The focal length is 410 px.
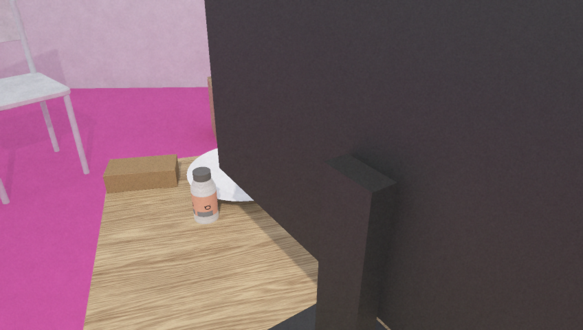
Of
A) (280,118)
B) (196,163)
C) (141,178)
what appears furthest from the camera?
(196,163)

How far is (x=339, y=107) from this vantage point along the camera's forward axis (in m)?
0.34

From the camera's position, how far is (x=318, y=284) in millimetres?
390

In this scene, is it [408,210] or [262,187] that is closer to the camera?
[408,210]

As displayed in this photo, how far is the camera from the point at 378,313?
367 mm

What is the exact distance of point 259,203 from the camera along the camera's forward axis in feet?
1.71

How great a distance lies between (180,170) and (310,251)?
511mm

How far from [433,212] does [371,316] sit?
0.432ft

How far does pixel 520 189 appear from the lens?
0.735 feet

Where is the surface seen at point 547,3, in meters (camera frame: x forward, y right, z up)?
(0.189, 0.117, 0.074)

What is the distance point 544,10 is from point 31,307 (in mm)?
1655

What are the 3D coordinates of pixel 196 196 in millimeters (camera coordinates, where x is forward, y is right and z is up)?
(690, -159, -53)

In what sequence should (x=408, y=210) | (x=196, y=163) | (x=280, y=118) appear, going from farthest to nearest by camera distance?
(x=196, y=163) → (x=280, y=118) → (x=408, y=210)

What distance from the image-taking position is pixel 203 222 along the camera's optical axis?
71.4cm

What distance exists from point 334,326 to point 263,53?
271 mm

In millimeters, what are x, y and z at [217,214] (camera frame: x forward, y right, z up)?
(726, -130, -86)

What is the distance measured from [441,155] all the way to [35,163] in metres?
2.51

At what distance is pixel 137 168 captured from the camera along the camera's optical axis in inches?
31.77

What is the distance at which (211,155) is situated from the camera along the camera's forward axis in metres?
0.90

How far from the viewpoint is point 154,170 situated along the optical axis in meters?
0.80

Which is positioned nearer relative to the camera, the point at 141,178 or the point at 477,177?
the point at 477,177

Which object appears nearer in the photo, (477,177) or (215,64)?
(477,177)

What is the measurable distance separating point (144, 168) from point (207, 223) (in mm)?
193
